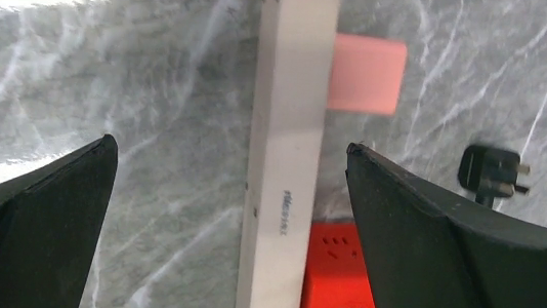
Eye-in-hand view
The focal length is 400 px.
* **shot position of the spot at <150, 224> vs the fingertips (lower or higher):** lower
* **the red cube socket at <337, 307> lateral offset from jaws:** right by 55 millimetres
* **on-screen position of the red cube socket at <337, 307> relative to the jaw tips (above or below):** below
